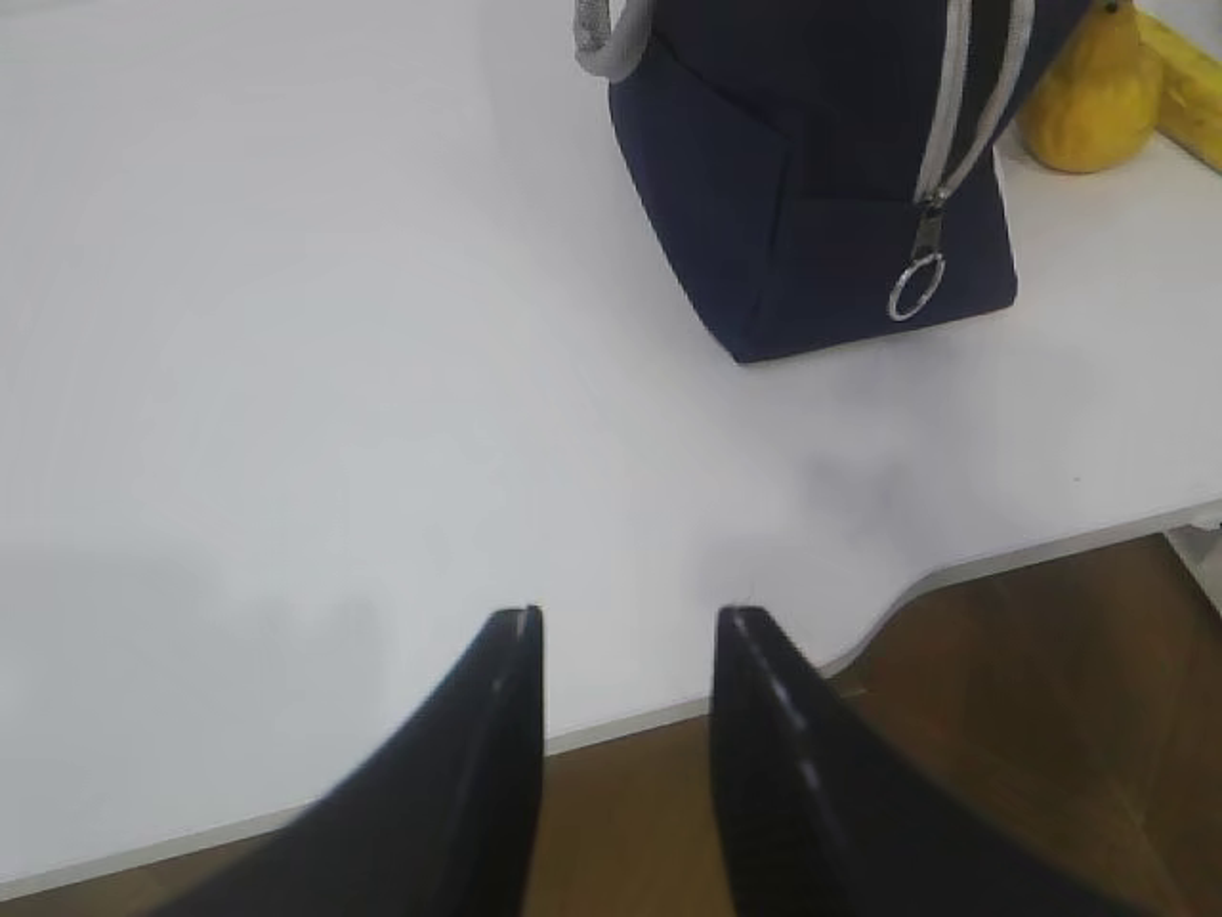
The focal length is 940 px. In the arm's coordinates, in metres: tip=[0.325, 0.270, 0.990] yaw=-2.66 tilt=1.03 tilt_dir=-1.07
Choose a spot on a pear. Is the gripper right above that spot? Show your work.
Pear: at (1091, 96)
Where the gripper would land: below the picture
Offset right in the picture ≈ 0.215 m
Offset up in the picture ≈ 0.350 m
Picture right, in the arm's axes = (cos(yaw), sin(yaw)) = (cos(-2.66), sin(-2.66)) = (-0.886, -0.463)
Picture up, in the arm's axes = (-sin(yaw), cos(yaw)) = (0.463, -0.886)
Move = offset right × picture right + offset up × picture up = 0.215 × (-0.886, -0.463) + 0.350 × (0.463, -0.886) = (-0.028, -0.410) m
Goal = tip + move = (0.325, 0.270) + (-0.028, -0.410) = (0.297, -0.140) m
Distance to move = √((-0.028)² + (-0.410)²) = 0.411 m
Lined up (within 0.02 m)? 0.411 ≥ 0.02, so no
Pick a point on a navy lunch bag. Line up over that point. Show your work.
Navy lunch bag: at (823, 170)
Where the gripper would land: below the picture
Offset right in the picture ≈ 0.068 m
Offset up in the picture ≈ 0.231 m
Picture right, in the arm's axes = (cos(yaw), sin(yaw)) = (cos(-2.66), sin(-2.66)) = (-0.886, -0.463)
Picture up, in the arm's axes = (-sin(yaw), cos(yaw)) = (0.463, -0.886)
Move = offset right × picture right + offset up × picture up = 0.068 × (-0.886, -0.463) + 0.231 × (0.463, -0.886) = (0.047, -0.236) m
Goal = tip + move = (0.325, 0.270) + (0.047, -0.236) = (0.372, 0.034) m
Distance to move = √(0.047² + (-0.236)²) = 0.241 m
Lined up before moving (within 0.02 m)? 0.241 ≥ 0.02, so no
